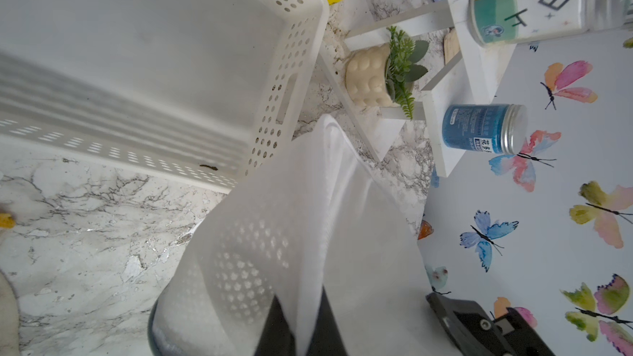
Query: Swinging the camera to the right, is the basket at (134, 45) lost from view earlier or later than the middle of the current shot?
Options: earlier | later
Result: earlier
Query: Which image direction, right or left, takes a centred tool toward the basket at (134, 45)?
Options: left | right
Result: left
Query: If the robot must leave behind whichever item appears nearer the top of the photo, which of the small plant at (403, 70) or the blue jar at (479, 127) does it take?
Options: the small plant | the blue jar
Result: the blue jar
